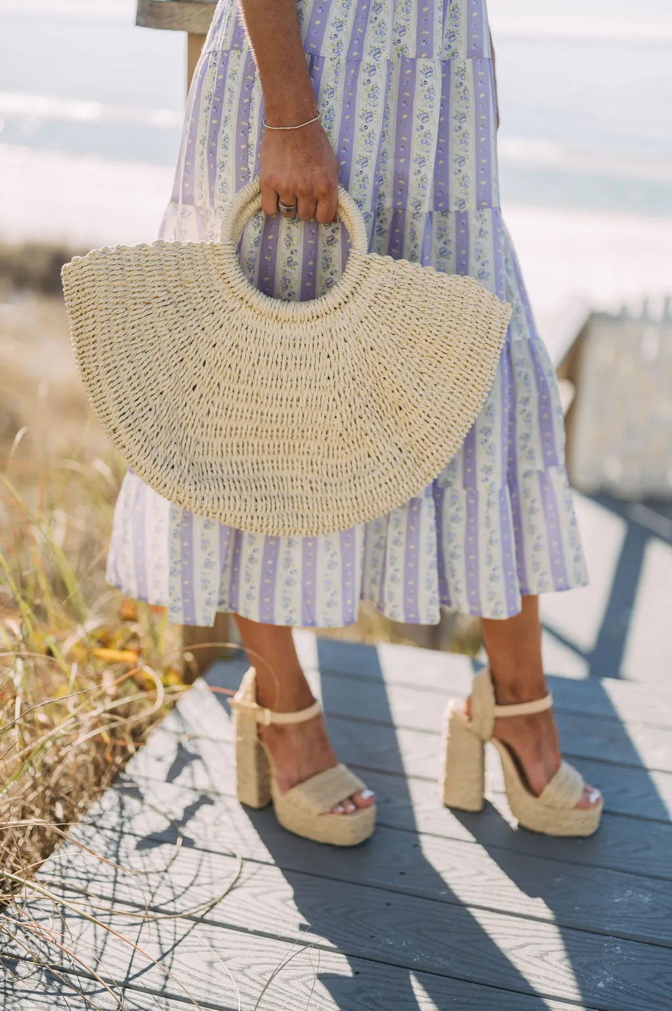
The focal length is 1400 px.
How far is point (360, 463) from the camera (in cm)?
136.4
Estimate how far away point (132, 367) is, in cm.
135.8
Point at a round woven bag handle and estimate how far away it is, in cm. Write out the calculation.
Location: (254, 205)
Edge pixels: (224, 210), (363, 221)
Size in pixels = sqrt((363 - 224)^2 + (221 - 210)^2) = 139 px
Actual size: about 13.2 cm
Depth = focal length * actual size / size in pixels = 1400 * 13.2 / 139 = 132.9 cm
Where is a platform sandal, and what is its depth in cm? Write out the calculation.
Location: (304, 795)
Edge pixels: (231, 699), (355, 845)
Size in pixels = sqrt((355 - 231)^2 + (845 - 699)^2) = 192 px
Actual size: about 20.7 cm
Depth = focal length * actual size / size in pixels = 1400 * 20.7 / 192 = 150.9 cm
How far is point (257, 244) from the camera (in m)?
1.390
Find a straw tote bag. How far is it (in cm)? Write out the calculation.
Location: (281, 376)
Edge pixels: (75, 352), (484, 397)
Size in pixels = sqrt((484 - 75)^2 + (397 - 352)^2) = 411 px
Actual size: about 39.8 cm
Depth = focal length * actual size / size in pixels = 1400 * 39.8 / 411 = 135.6 cm
